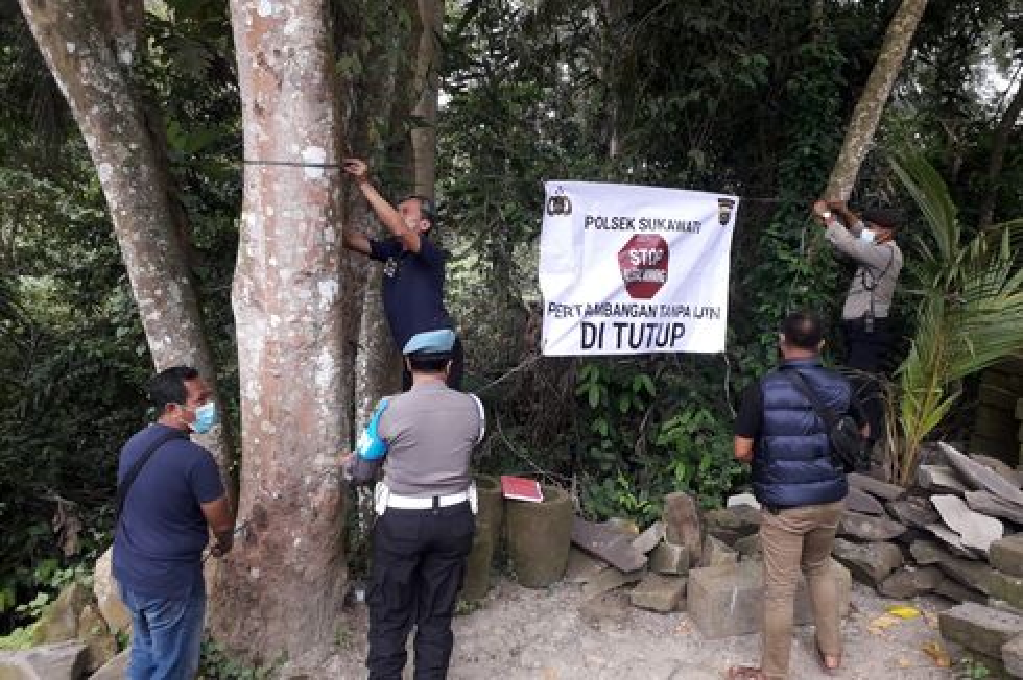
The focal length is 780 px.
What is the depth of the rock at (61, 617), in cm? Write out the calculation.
Endpoints: (73, 582), (52, 642)
Real span ≈ 30.9 cm
Span in the image = √((73 − 52)² + (642 − 582)²) = 64 px
Depth = focal length × real span / span in the image = 780 × 30.9 / 64 = 376.6 cm
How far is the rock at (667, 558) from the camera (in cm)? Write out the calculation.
Endpoints: (649, 558), (689, 558)
Real span ≈ 22.9 cm
Span in the image = 689 − 649 = 40 px
Depth = focal length × real span / span in the image = 780 × 22.9 / 40 = 446.6 cm
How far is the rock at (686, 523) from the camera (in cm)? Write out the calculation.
Endpoints: (683, 491), (693, 563)
Real span ≈ 42.3 cm
Span in the image = √((693 − 683)² + (563 − 491)²) = 73 px
Depth = focal length × real span / span in the image = 780 × 42.3 / 73 = 452.0 cm
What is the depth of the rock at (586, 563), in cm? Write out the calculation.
Endpoints: (571, 548), (607, 567)
Real span ≈ 24.2 cm
Span in the image = √((607 − 571)² + (567 − 548)²) = 41 px
Depth = focal length × real span / span in the image = 780 × 24.2 / 41 = 460.4 cm
